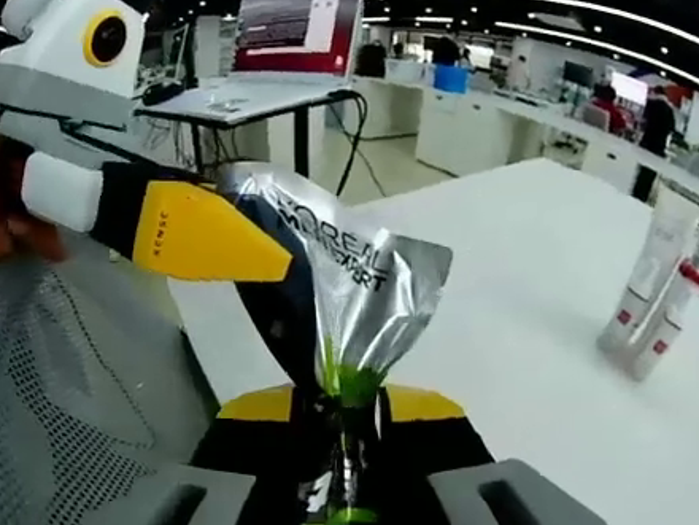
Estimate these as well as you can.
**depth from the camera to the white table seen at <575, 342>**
30.4 cm

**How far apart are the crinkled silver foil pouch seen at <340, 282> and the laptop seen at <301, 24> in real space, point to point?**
60.9 cm

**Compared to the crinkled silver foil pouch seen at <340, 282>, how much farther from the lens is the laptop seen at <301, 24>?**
40.1 cm

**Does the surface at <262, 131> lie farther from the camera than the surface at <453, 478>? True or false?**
true

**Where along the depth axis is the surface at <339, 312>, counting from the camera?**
10.6 cm

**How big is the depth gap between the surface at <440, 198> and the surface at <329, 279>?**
49.5 cm

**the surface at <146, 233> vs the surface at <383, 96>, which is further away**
the surface at <383, 96>

